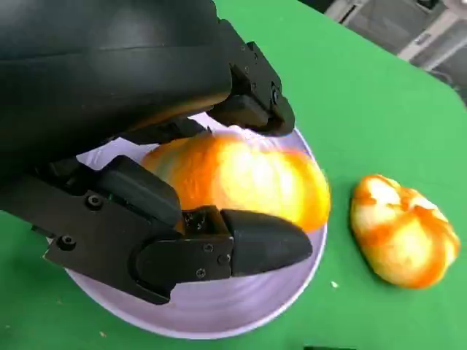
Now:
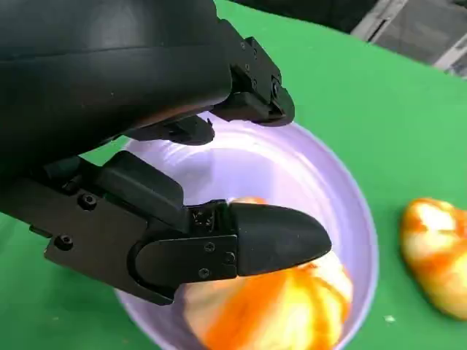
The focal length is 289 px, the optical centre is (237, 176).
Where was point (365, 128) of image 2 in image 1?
[327, 104]
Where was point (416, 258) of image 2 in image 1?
[362, 229]
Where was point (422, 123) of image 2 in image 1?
[380, 106]
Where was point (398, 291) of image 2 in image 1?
[344, 259]
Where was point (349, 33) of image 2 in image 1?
[323, 13]
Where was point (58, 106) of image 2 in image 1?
on the gripper
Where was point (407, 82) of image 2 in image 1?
[370, 65]
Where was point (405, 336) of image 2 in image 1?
[346, 300]
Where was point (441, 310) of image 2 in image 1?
[379, 277]
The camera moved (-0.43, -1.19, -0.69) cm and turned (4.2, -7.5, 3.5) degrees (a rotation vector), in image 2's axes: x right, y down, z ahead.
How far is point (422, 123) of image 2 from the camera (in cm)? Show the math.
In image 1: (380, 106)
Lens distortion: small
Without the rotation = (380, 106) rotated by (-4.2, 7.5, -3.5) degrees = (423, 113)
Parallax in y = 113 - 123 = -10 px
Pixels from centre = 113 - 176 = -63 px
Depth = (focal length * move down - pixels from centre * move ahead) / parallax = (289 * (-1.19) - (-63) * (-0.69)) / (-10) = (-343.91 - 43.47) / (-10) = -387.38 / (-10) = 38.7 cm
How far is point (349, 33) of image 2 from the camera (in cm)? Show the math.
In image 1: (323, 13)
Lens distortion: small
Without the rotation = (323, 13) rotated by (-4.2, 7.5, -3.5) degrees = (352, 27)
Parallax in y = 27 - 33 = -6 px, too small to triangulate
Depth ~ 89.4 cm
